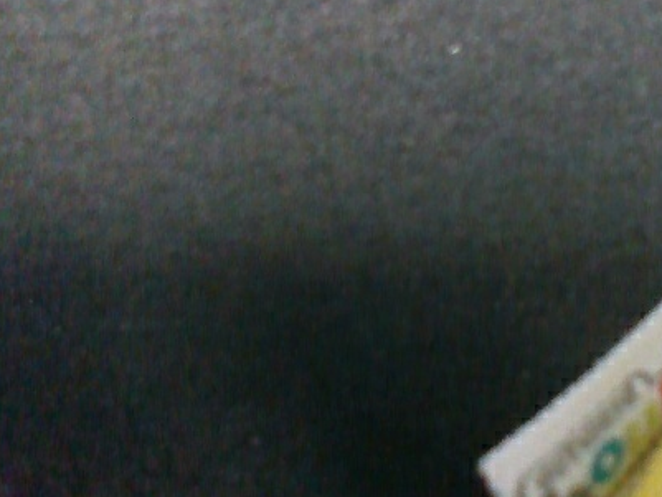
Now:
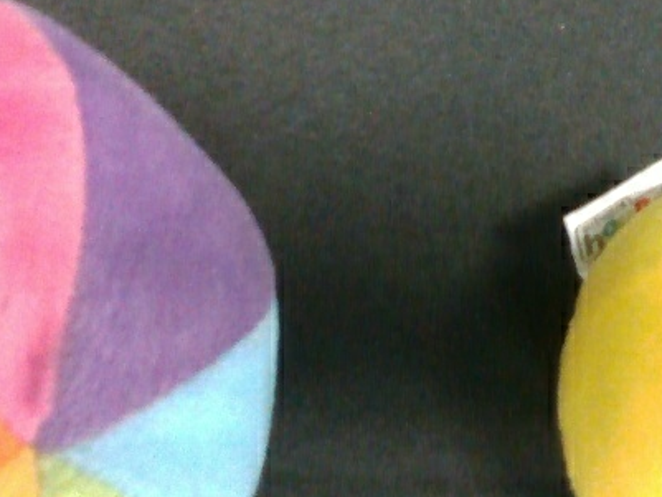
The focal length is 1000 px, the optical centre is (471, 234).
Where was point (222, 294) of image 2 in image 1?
out of view
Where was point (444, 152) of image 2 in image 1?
[257, 341]
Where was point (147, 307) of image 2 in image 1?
out of view
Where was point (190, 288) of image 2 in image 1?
out of view
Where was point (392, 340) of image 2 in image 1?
out of view
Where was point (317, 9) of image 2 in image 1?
out of view
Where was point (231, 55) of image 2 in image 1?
out of view
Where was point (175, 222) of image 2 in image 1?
out of view
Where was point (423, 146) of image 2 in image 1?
[211, 334]
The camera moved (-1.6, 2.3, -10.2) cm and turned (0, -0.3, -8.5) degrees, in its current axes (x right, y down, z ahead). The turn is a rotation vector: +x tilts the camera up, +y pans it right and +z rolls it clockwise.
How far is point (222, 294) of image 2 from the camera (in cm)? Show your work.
Same point in image 1: out of view, so can't triangulate
Depth by eye ≈ 14.0 cm
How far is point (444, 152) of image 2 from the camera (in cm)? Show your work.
Same point in image 1: (257, 341)
Lens distortion: small
Corrected for the turn = (257, 341) rotated by (0, 0.3, 8.5) degrees = (249, 308)
Shift in x = 249 - 444 = -195 px
Pixels from centre = 249 - 471 = -222 px
Depth = (focal length × move right - pixels from centre × move ahead) / shift = (1000 × (-1.6) - (-222) × (-10.2)) / (-195) = (-1600 - 2264.4) / (-195) = -3864.4 / (-195) = 19.8 cm
